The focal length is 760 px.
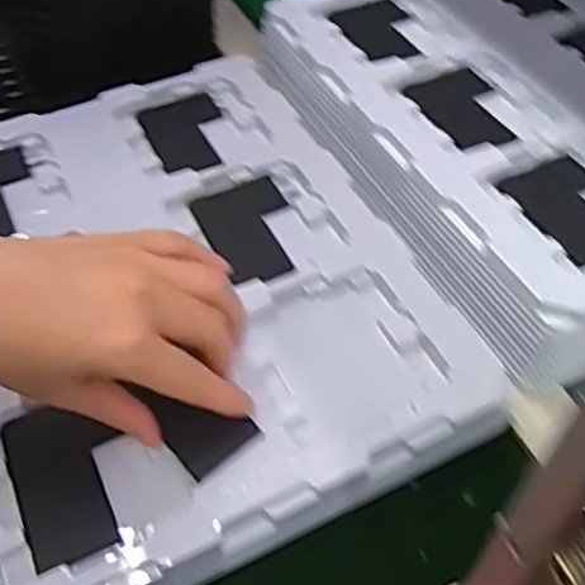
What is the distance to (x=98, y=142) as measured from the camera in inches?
19.18

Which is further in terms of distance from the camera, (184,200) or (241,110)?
(241,110)

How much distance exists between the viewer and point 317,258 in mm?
443

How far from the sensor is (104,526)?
1.158 ft

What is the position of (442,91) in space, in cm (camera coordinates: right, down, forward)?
(10.1, -13.4, 50.3)

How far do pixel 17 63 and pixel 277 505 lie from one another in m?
0.396

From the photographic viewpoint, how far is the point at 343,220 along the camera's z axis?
45.6 centimetres

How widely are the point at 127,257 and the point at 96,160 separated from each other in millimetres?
180

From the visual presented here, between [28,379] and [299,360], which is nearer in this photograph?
[28,379]

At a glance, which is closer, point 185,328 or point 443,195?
point 185,328

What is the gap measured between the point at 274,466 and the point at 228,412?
3.3 cm

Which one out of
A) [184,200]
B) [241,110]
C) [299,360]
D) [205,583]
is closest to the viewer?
[205,583]

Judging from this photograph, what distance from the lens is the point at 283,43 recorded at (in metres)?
0.520

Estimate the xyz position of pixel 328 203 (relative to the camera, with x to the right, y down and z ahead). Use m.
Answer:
(0.022, -0.055, 0.466)

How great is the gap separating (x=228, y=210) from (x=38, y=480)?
0.192 metres

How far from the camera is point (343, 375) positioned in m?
0.406

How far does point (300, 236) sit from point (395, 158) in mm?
73

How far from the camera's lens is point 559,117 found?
0.469 metres

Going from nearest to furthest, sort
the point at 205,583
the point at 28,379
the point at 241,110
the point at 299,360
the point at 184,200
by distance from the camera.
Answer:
the point at 28,379 < the point at 205,583 < the point at 299,360 < the point at 184,200 < the point at 241,110

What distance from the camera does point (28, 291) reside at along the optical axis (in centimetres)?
29.5

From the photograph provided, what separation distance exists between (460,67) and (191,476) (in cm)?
31.8

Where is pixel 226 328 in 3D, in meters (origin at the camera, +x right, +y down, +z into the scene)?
(-0.030, 0.016, 0.352)

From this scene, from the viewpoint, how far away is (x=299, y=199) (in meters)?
0.473
